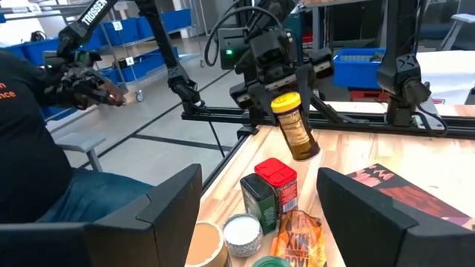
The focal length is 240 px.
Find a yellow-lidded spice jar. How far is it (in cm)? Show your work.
Pixel: (295, 127)
Edge pixels: (283, 94), (306, 158)
Size in pixels = √((306 − 283)² + (158 − 94)²) = 68 px
True size ≈ 11.2 cm
Depth = focal length × true size ÷ size in pixels = 240 × 11.2 ÷ 68 = 39.5 cm
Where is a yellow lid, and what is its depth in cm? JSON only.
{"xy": [286, 101], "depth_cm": 36.9}
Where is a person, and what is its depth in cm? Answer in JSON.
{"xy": [30, 148], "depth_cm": 62.8}
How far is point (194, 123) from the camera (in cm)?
248.3
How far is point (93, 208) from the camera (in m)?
0.714
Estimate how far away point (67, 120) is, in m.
2.968
